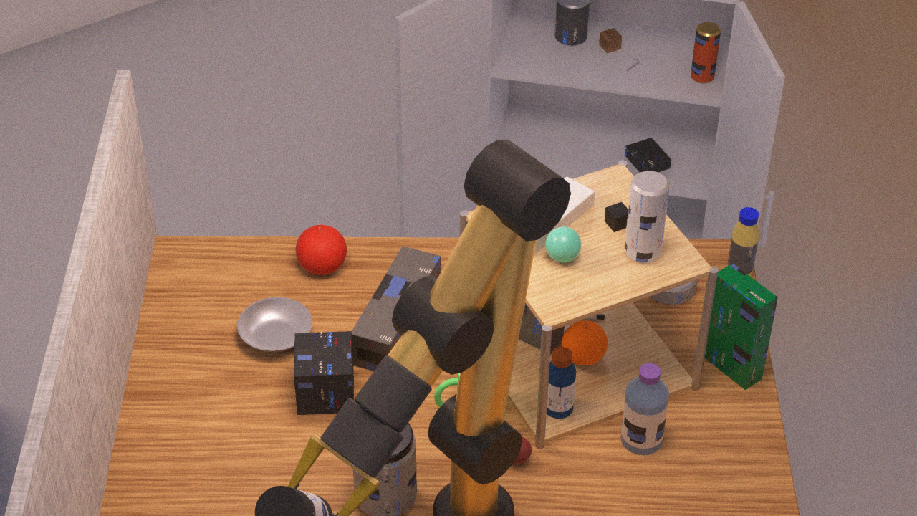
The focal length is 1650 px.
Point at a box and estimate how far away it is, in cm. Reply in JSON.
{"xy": [323, 371], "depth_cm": 242.0}
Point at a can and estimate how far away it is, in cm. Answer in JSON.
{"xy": [646, 216], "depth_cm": 228.9}
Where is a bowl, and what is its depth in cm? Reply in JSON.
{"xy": [274, 323], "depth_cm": 260.5}
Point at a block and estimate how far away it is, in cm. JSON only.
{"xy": [616, 216], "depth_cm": 238.5}
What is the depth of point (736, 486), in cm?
237.8
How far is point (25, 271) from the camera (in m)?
4.001
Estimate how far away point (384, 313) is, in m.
2.529
